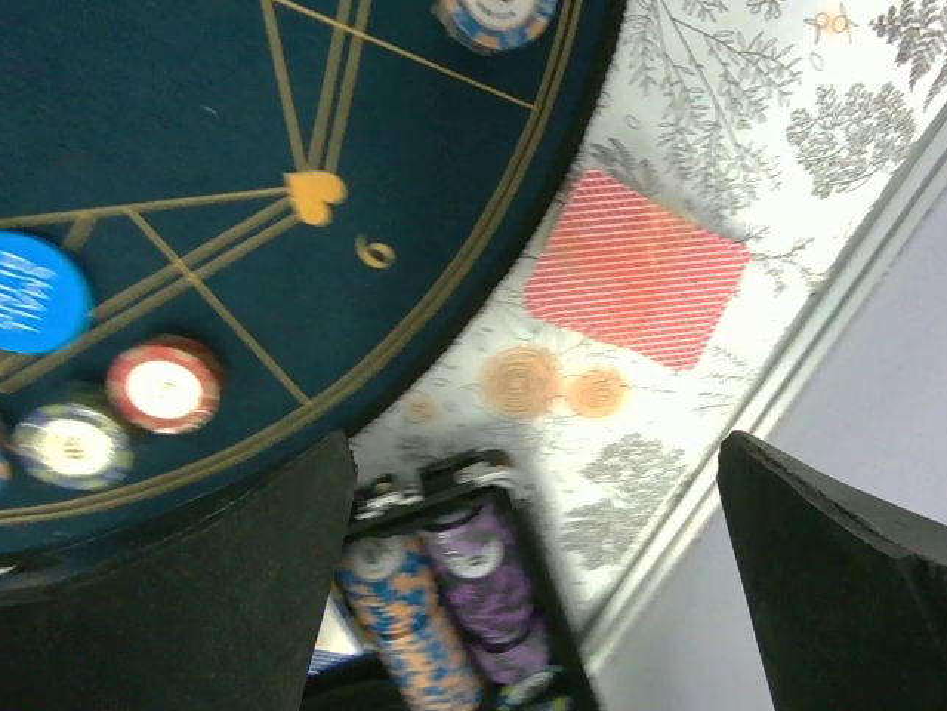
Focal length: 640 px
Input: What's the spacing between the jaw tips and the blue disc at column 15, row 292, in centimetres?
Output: 23.8 centimetres.
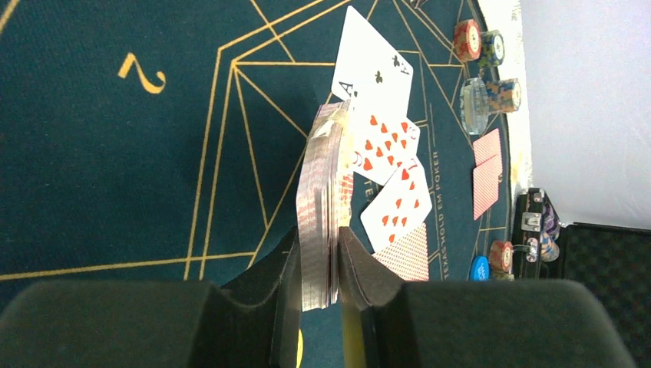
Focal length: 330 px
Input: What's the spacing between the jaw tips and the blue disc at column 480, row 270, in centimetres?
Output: 32.0 centimetres.
